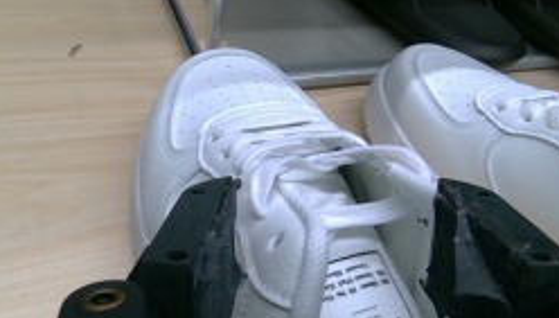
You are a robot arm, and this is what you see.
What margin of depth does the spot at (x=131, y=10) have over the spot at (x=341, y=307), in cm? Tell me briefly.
Looks like 24.1 centimeters.
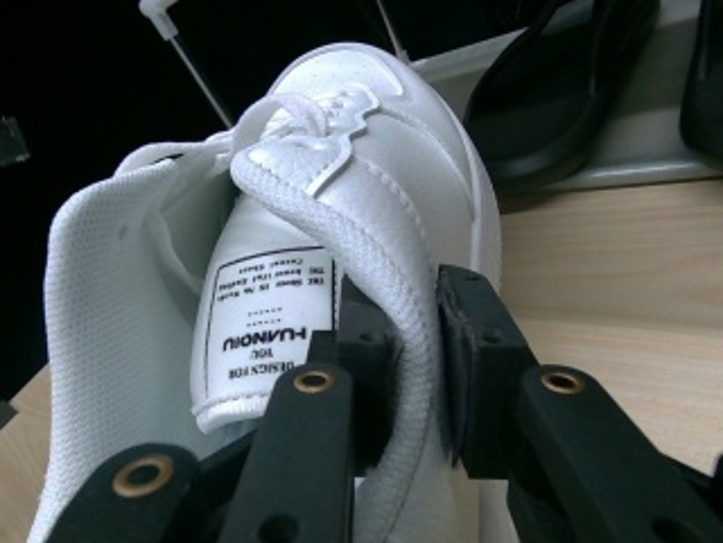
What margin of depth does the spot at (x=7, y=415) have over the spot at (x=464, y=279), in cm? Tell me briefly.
Looks like 31.9 centimeters.
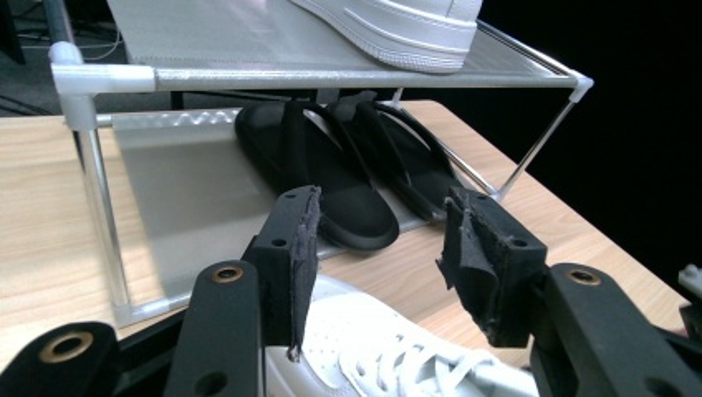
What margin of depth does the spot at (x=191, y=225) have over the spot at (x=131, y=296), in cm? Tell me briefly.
Looks like 6.3 centimeters.
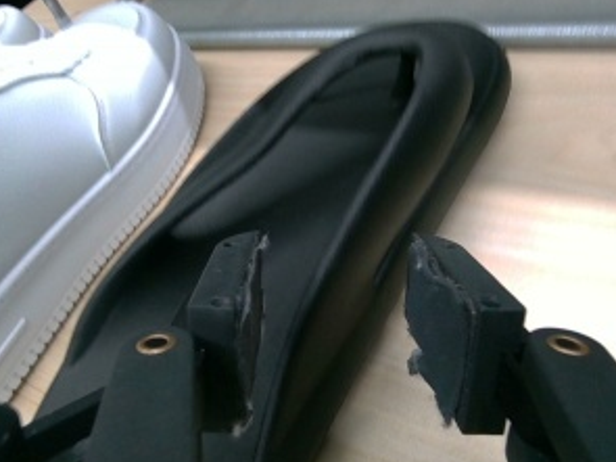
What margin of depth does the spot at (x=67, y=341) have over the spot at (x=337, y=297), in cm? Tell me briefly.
Looks like 6.0 centimeters.
